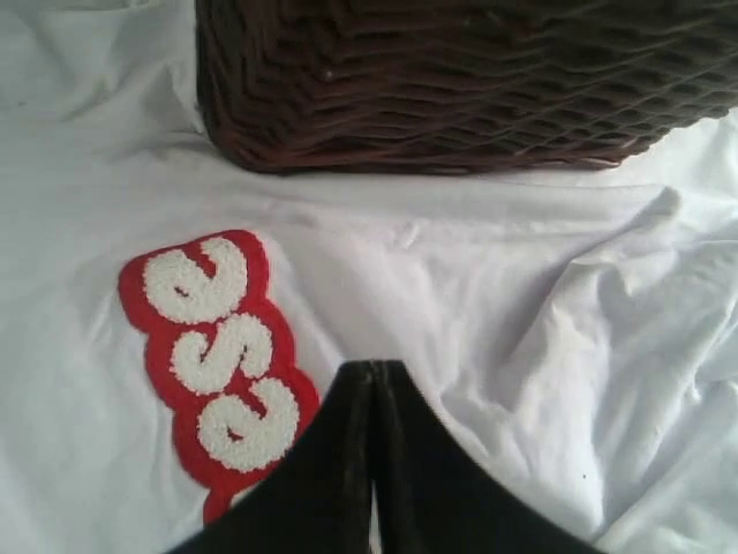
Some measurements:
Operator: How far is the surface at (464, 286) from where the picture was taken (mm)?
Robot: 327 millimeters from the camera.
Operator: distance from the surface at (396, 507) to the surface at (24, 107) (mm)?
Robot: Close to 271 millimeters.
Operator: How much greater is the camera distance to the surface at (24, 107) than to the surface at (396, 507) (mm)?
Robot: Just about 196 millimeters.
